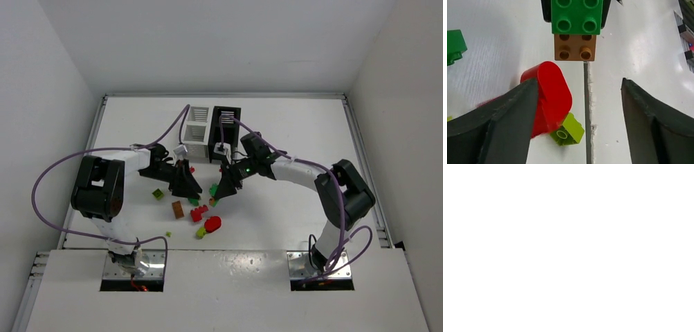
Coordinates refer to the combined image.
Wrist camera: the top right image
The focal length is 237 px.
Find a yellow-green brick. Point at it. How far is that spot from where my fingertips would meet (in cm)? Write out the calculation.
Where the fingertips would meet: at (578, 85), depth: about 14.9 cm
Yellow-green brick: at (567, 132), depth: about 26.1 cm
Forward = object depth - fingertip depth = 26.1 - 14.9 = 11.2 cm
Right of the fingertips: about -1.7 cm
Down from the fingertips: about 6.6 cm
Straight-line distance = sqrt(forward^2 + right^2 + down^2) = sqrt(11.2^2 + (-1.7)^2 + 6.6^2) = 13.1 cm
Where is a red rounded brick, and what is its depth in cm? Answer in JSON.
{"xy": [549, 93], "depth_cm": 25.5}
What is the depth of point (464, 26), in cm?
23.9
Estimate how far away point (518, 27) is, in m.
0.29
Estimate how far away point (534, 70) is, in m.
0.26
